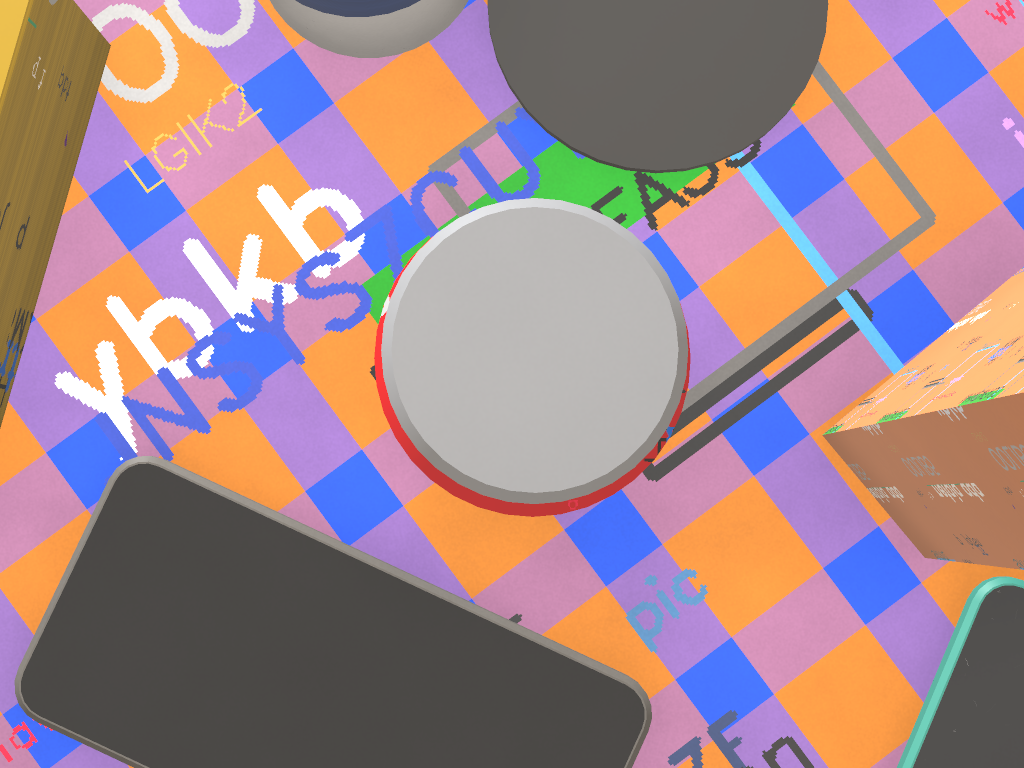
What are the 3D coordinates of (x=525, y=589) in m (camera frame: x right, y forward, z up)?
(0.003, 0.463, -0.053)

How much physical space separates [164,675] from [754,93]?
21.2 cm

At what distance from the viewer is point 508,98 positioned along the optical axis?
1.547 feet

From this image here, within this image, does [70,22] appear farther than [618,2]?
No

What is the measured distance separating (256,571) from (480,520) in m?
0.059

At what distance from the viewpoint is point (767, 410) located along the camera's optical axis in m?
0.467

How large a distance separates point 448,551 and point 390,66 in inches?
5.03

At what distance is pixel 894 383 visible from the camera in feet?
1.468

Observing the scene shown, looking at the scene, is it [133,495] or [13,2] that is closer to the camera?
[13,2]

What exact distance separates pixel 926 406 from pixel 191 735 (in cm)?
20.4

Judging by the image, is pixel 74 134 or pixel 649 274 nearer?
pixel 649 274

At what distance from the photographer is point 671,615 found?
1.519 feet

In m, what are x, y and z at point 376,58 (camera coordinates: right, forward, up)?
(-0.036, 0.472, 0.085)

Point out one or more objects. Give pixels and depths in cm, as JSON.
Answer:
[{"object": "phone", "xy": [296, 651], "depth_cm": 45.3}]

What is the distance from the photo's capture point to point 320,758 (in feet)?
1.481

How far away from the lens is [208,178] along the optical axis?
469mm

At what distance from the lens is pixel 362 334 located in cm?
46.7

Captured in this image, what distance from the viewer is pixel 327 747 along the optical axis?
1.482 feet
